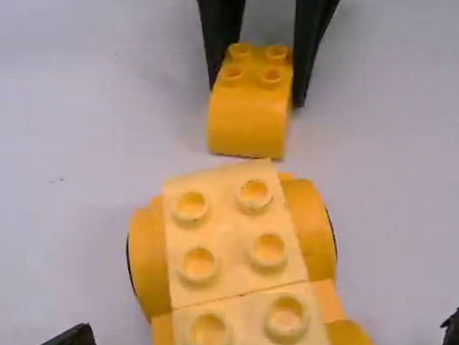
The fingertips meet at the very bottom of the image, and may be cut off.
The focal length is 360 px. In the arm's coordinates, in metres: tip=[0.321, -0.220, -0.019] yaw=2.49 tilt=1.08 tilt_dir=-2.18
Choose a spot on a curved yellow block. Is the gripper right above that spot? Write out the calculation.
Curved yellow block: at (306, 204)
Spot straight below the gripper: (269, 341)
Gap right in the image ≈ 0.012 m
Gap up in the image ≈ 0.034 m
Image right, in the arm's axes = (cos(yaw), sin(yaw)) = (cos(2.49), sin(2.49)) = (-0.795, 0.606)
Image up, in the arm's axes = (-sin(yaw), cos(yaw)) = (-0.606, -0.795)
Move = gap right · image right + gap up · image up = 0.012 · (-0.795, 0.606) + 0.034 · (-0.606, -0.795) = (-0.030, -0.020) m
Target = tip + move = (0.321, -0.220) + (-0.030, -0.020) = (0.291, -0.240) m
Distance to move = √((-0.030)² + (-0.020)²) = 0.036 m
Lined up (within 0.02 m)? 0.036 ≥ 0.02, so no
